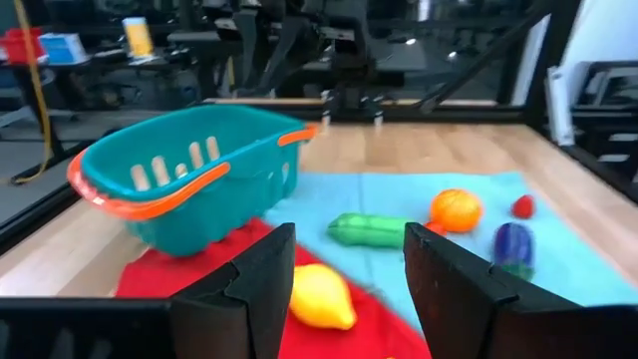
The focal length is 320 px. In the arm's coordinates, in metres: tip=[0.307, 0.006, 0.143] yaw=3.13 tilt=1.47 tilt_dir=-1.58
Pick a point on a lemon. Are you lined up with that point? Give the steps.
Lemon: at (317, 296)
Going straight down, the gripper lands: below the picture
Error right in the picture ≈ -0.015 m
Error up in the picture ≈ 0.085 m
Picture right, in the arm's axes = (cos(yaw), sin(yaw)) = (cos(3.13), sin(3.13)) = (-1.000, 0.012)
Picture up, in the arm's axes = (-sin(yaw), cos(yaw)) = (-0.012, -1.000)
Move = error right × picture right + error up × picture up = -0.015 × (-1.000, 0.012) + 0.085 × (-0.012, -1.000) = (0.014, -0.085) m
Target = tip + move = (0.307, 0.006) + (0.014, -0.085) = (0.321, -0.079) m
Distance to move = √(0.014² + (-0.085)²) = 0.086 m
Lined up (within 0.02 m)? 0.086 ≥ 0.02, so no
